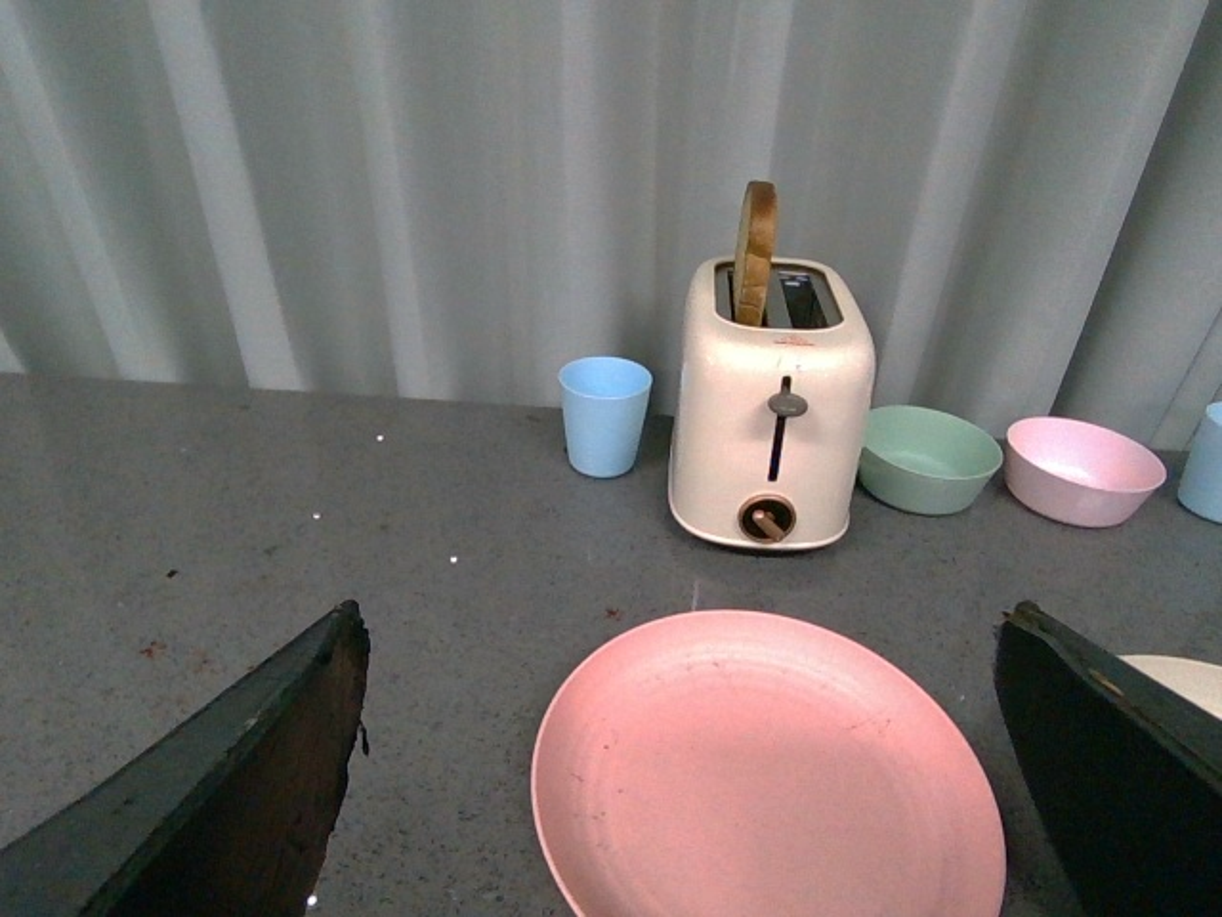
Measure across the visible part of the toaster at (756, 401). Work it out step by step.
Real span ≈ 12.8 cm
Edge pixels: (678, 394), (868, 413)
Span in pixels = √((868 - 678)² + (413 - 394)²) = 191 px
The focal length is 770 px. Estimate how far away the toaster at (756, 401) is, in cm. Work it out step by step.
Distance from the camera = focal length × real span / span in pixels = 770 × 12.8 / 191 = 51.6 cm
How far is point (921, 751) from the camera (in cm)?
40.9
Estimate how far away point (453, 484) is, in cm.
63.6
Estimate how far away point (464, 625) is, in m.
0.495
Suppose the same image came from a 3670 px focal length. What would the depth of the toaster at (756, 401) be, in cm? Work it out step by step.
Distance from the camera = focal length × real span / span in pixels = 3670 × 12.8 / 191 = 245.9 cm
